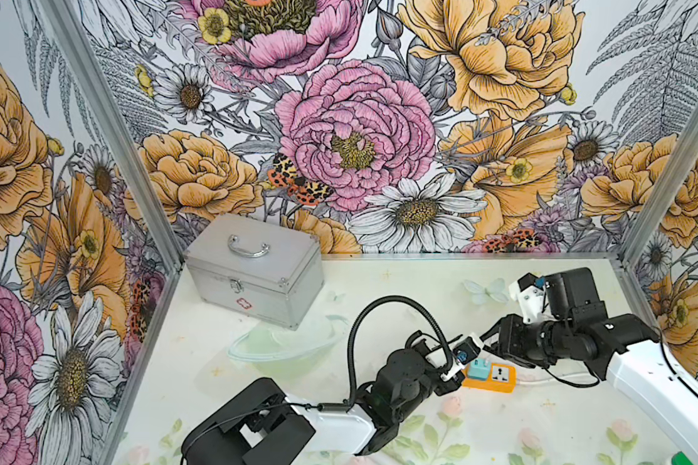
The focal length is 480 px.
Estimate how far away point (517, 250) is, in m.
1.28
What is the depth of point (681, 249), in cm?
107.1
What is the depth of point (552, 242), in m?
1.26
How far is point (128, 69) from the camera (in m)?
0.90
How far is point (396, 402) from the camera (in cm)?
71.7
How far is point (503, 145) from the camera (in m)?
1.03
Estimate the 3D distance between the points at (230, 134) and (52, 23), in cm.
33.1
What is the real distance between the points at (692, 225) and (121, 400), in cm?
129.4
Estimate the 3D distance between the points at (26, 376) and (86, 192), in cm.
36.7
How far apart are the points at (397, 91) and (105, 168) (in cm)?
61.5
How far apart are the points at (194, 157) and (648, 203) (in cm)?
105.7
